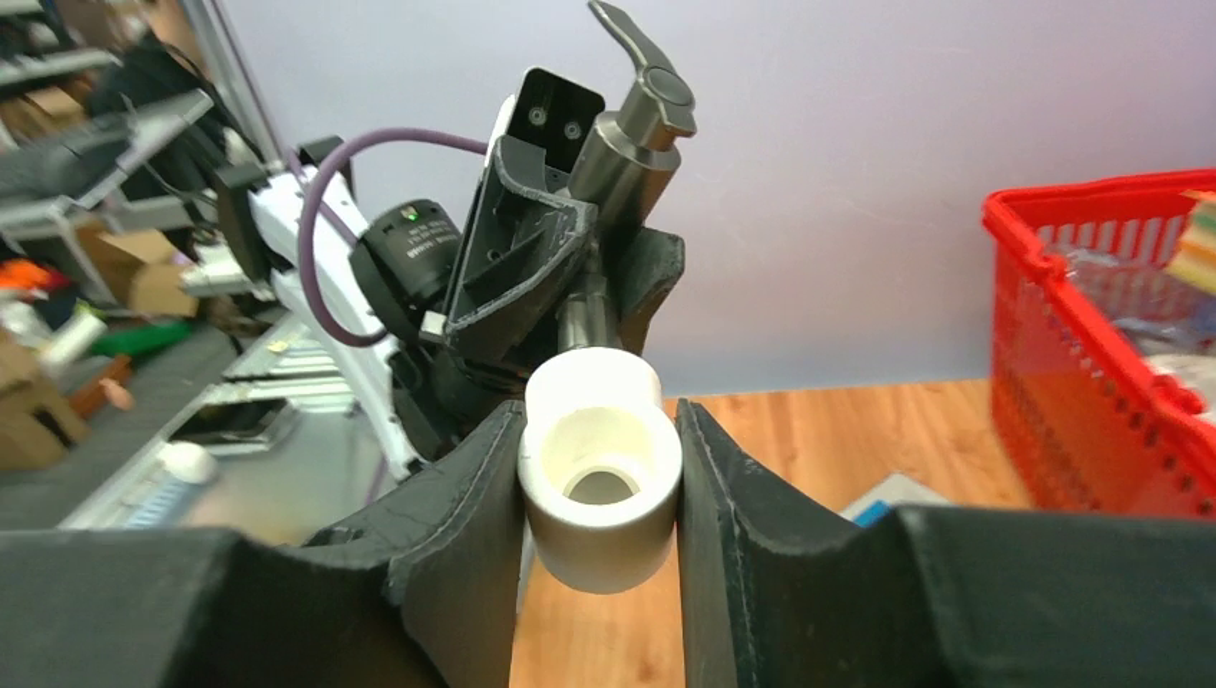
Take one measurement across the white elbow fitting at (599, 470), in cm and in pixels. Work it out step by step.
Actual size ~ 5.5 cm
Endpoints: (588, 590), (612, 348)
Size in the image = sqrt((612 - 588)**2 + (590 - 348)**2) = 243 px
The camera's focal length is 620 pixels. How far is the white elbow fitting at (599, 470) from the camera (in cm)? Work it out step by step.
Distance = focal length * actual size / size in the image = 620 * 5.5 / 243 = 14.0 cm
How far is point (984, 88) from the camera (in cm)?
58.9
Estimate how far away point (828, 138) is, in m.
0.63
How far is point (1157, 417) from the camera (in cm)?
30.7
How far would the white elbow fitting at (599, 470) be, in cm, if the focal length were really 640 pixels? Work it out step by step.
Distance = focal length * actual size / size in the image = 640 * 5.5 / 243 = 14.5 cm
